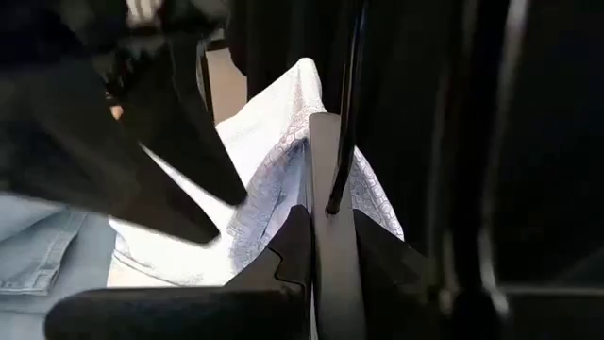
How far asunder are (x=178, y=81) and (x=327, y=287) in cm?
11.0

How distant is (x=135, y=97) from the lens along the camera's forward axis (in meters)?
0.145

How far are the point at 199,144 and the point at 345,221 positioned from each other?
8.7 cm

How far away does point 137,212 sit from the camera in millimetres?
119

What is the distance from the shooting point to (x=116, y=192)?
11.5 cm

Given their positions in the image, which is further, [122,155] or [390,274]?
[122,155]

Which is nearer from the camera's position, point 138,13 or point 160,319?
point 160,319

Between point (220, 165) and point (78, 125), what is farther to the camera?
point (220, 165)

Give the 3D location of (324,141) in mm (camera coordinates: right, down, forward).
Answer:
(9, -11, 111)

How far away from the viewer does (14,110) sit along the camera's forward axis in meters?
0.083

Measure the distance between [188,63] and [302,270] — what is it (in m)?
0.111

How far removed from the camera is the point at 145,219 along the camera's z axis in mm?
121

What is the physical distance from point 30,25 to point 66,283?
1.262 feet

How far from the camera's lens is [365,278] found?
7.1cm

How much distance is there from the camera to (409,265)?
6.5 centimetres

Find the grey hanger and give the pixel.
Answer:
(326, 246)

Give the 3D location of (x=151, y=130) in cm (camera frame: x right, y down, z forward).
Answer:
(-7.4, -2.0, 15.1)

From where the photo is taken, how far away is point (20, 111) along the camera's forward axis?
0.085 meters
